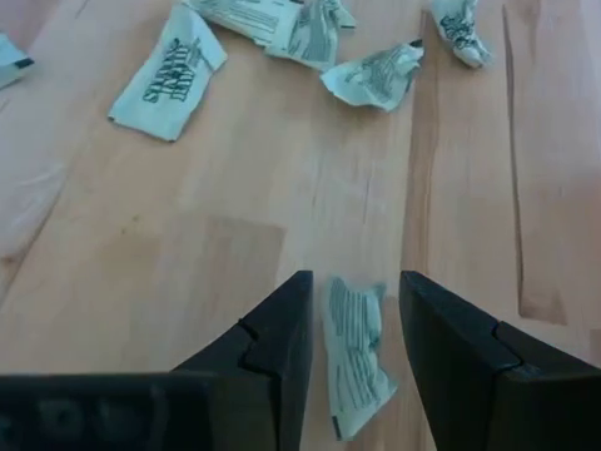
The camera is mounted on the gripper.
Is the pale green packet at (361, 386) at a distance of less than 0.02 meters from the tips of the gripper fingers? No
